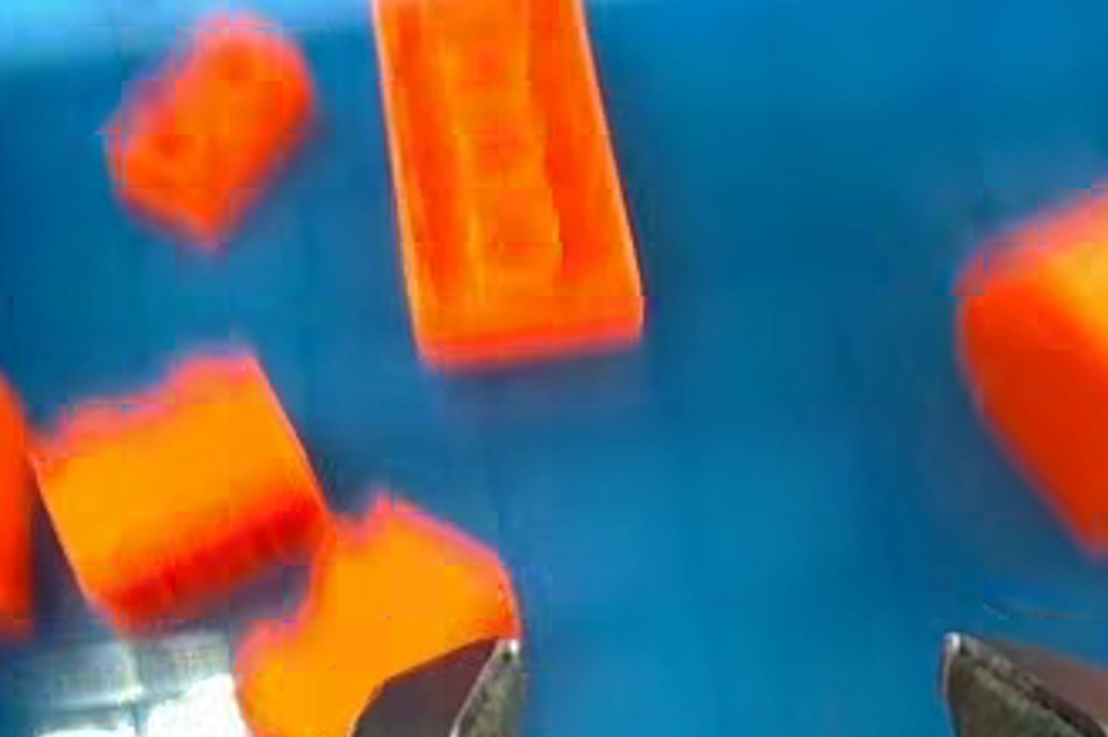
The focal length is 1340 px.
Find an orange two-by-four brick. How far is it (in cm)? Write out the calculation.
Location: (520, 247)
Edge pixels: (396, 173), (606, 142)
Span in the image = √((606 − 396)² + (173 − 142)²) = 212 px
Actual span ≈ 3.2 cm
Depth = focal length × actual span / span in the image = 1340 × 3.2 / 212 = 20.2 cm
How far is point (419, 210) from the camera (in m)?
0.200
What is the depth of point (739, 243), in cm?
20.8
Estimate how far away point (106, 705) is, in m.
0.184
